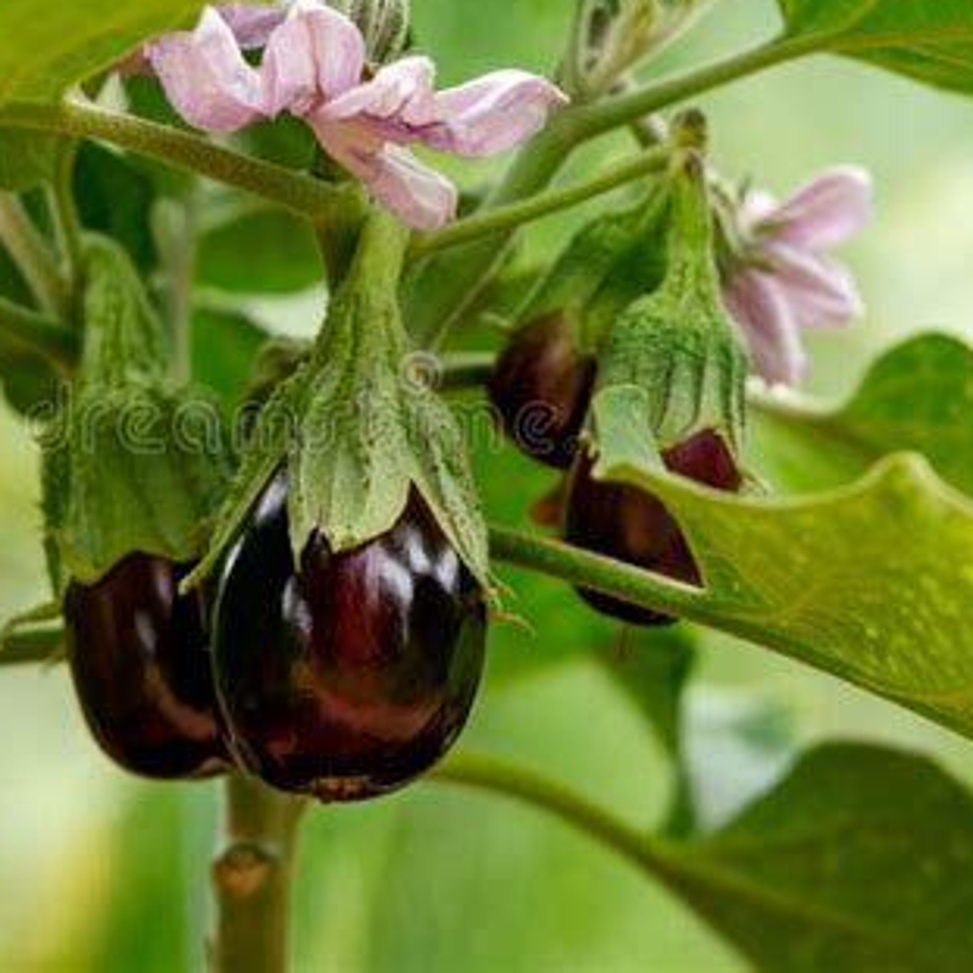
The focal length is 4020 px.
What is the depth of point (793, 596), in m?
0.652
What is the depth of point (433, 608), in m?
0.656
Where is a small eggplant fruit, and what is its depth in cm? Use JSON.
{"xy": [345, 652], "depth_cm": 65.2}
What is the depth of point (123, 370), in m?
0.737
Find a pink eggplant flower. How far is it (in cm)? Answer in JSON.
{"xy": [351, 101], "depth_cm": 64.8}
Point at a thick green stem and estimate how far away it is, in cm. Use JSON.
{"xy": [183, 154], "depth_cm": 66.9}
